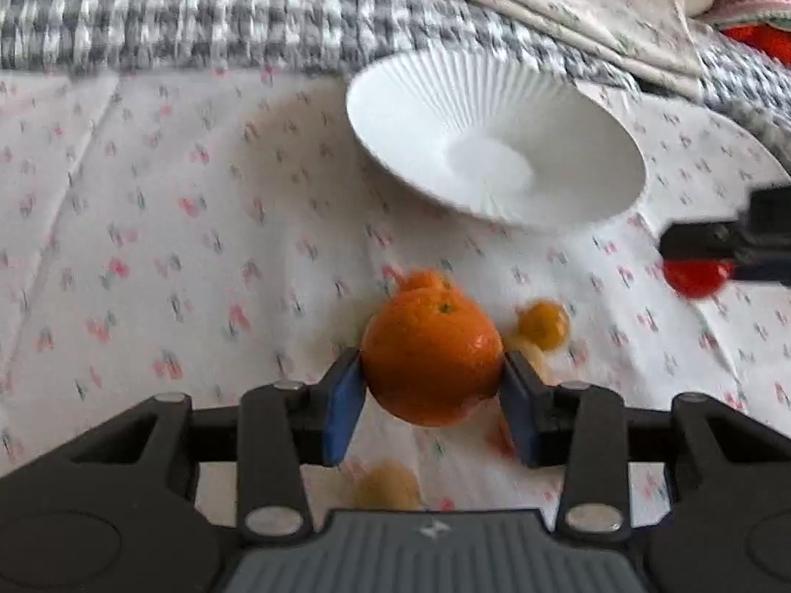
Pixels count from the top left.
- Tell me how far into the scene the orange at (430,350) sits, measured from the camera.
- 0.129 meters
- dist the white ribbed bowl at (503,142) to the orange at (430,350)?
- 0.309 meters
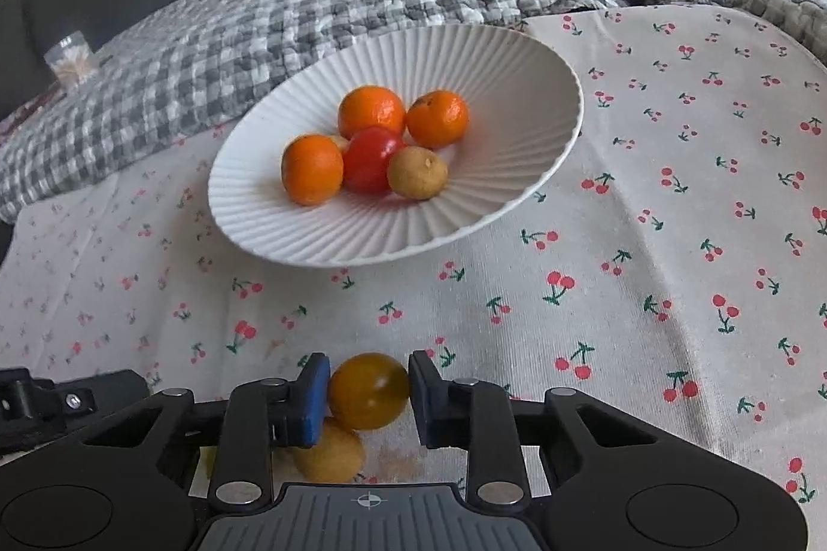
- Tell me how far into the scene the roundish orange-green fruit at (368,393) sits, measured from the camera.
- 0.126 meters
- dist the cherry-print cloth at (674,277) to the small tan fruit at (417,174)?
- 0.127 meters
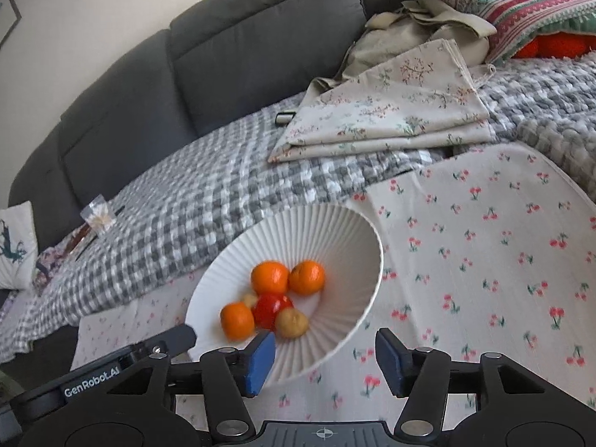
- Tell me how far into the scene the glossy red fruit at (269,304) sits, measured from the camera.
- 0.282 meters
- dist the glossy red fruit at (269,304) to the small tan fruit at (291,321)?
- 0.033 meters
